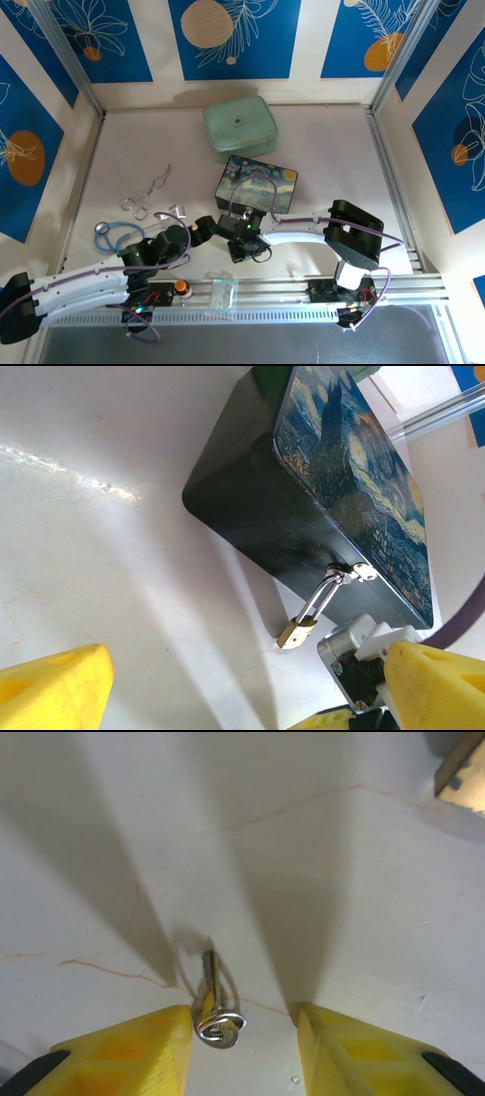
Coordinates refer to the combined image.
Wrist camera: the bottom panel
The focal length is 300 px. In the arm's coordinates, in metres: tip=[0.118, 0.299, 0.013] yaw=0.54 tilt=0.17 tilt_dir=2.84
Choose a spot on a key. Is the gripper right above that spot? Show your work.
Key: at (216, 1006)
Going straight down, the gripper lands at: (245, 1020)
Gap right in the image ~ -0.009 m
Gap up in the image ~ 0.005 m
Image right, in the arm's axes = (cos(yaw), sin(yaw)) = (cos(0.54), sin(0.54)) = (0.858, 0.514)
Image up, in the arm's axes = (-sin(yaw), cos(yaw)) = (-0.514, 0.858)
Move = gap right * image right + gap up * image up = -0.009 * (0.858, 0.514) + 0.005 * (-0.514, 0.858) = (-0.010, 0.000) m
Target = tip + move = (0.118, 0.299) + (-0.010, 0.000) = (0.108, 0.299) m
Length of the move = sqrt((-0.010)**2 + 0.000**2) = 0.010 m
Lined up (within 0.02 m)? 0.010 < 0.02, so yes
